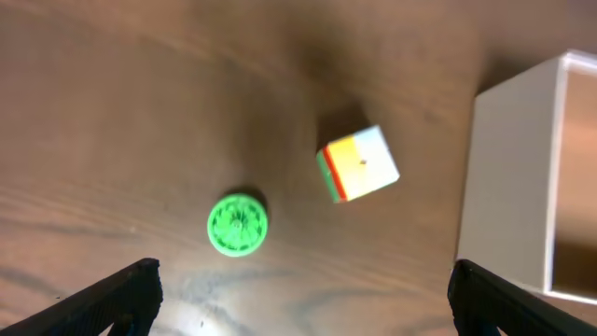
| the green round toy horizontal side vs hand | left |
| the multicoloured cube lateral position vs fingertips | right by 4.7 centimetres |
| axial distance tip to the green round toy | 14.0 centimetres |
